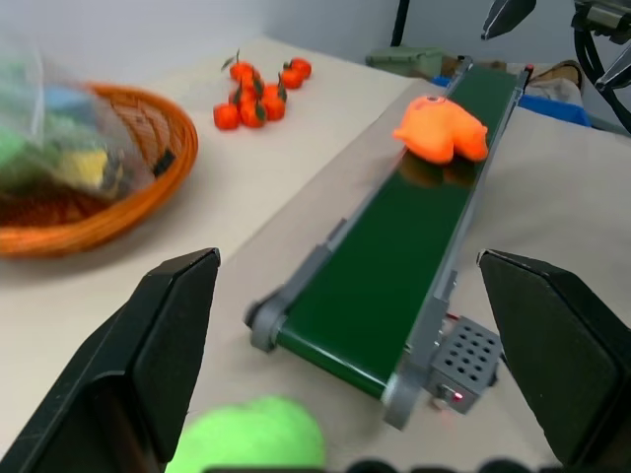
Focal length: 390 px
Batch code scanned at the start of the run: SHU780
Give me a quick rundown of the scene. A small green conveyor with a grey frame sits on a pale table, carrying an orange toy. A wicker basket with a plastic bag of items is on the left, with red tomatoes behind it and a bright green object in front. Dark gripper fingers frame the view, and part of another robotic device shows at the top right.
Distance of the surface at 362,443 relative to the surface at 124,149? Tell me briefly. Close to 31.7 centimetres.
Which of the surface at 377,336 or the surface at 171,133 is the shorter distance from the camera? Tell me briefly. That would be the surface at 377,336.
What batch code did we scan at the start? SHU780
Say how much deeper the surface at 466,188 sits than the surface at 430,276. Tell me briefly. Depth difference is 8.7 centimetres.
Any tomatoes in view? Yes, a small bunch.
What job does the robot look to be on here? Probably picking soft toys off a conveyor.
